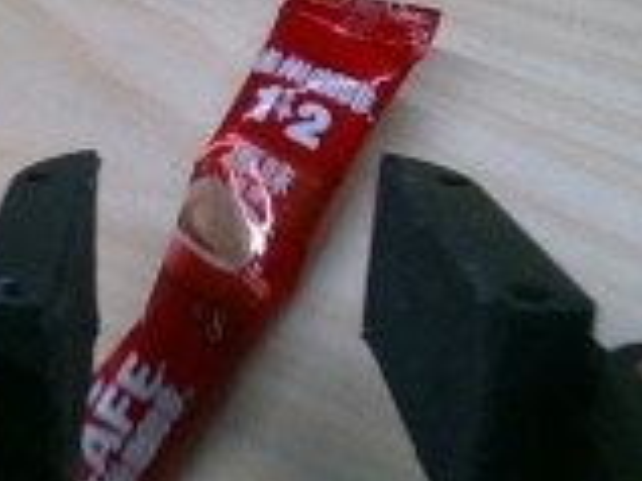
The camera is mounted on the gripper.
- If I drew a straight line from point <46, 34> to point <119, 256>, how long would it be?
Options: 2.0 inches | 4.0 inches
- 2.0 inches
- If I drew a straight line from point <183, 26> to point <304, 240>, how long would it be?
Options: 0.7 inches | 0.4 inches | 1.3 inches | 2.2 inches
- 2.2 inches
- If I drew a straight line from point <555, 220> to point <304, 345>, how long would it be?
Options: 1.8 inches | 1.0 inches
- 1.8 inches
